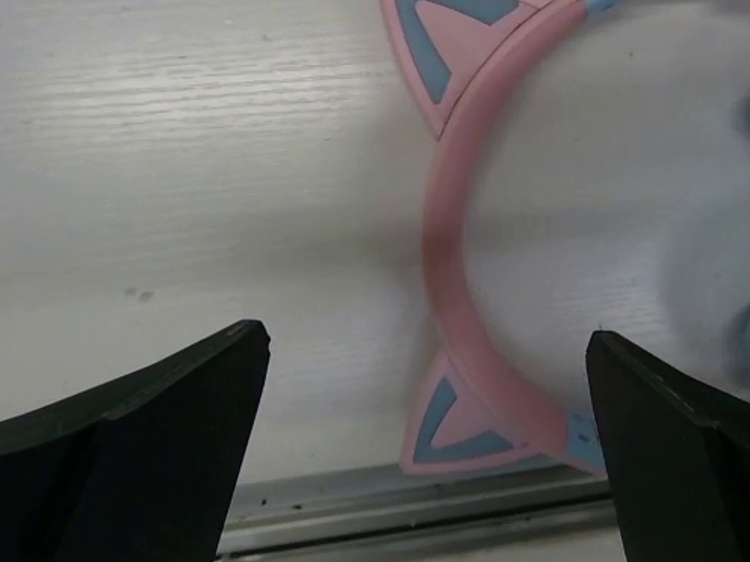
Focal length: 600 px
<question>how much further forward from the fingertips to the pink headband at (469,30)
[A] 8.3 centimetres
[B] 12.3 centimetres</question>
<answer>[A] 8.3 centimetres</answer>
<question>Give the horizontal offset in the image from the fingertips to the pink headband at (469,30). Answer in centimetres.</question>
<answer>right 1.2 centimetres</answer>
